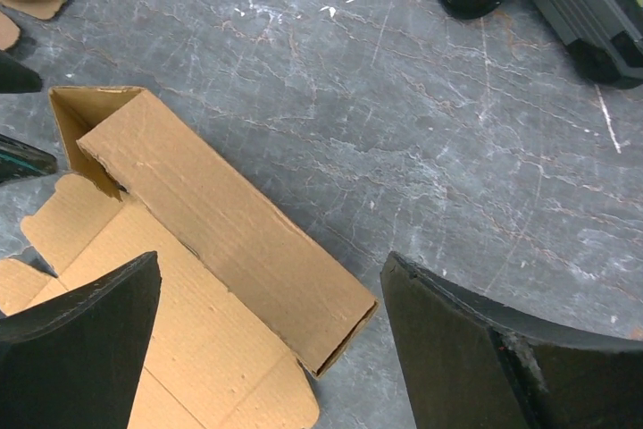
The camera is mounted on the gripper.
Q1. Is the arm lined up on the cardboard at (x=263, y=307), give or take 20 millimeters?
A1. No

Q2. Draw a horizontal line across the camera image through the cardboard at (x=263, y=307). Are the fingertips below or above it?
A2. Above

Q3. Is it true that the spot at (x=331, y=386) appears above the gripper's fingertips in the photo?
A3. No

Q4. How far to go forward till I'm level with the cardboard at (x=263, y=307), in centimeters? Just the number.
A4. 0.6

